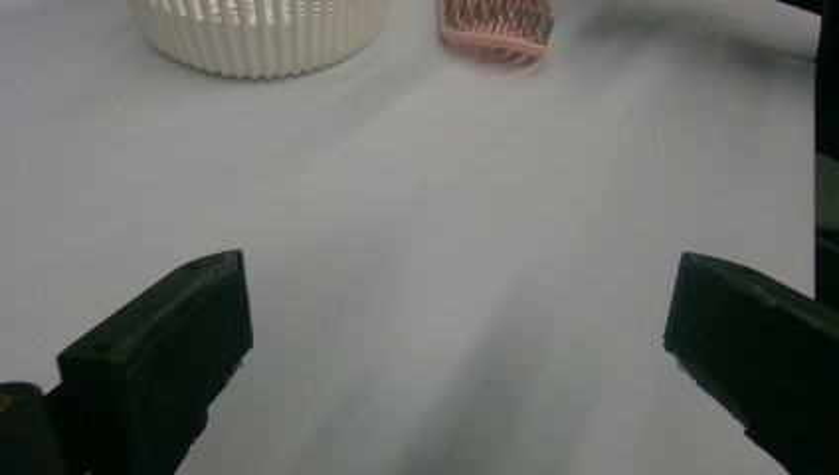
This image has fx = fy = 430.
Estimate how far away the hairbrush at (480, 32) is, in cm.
29.2
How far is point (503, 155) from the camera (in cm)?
22.1
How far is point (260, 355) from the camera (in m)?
0.140
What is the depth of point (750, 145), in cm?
26.2
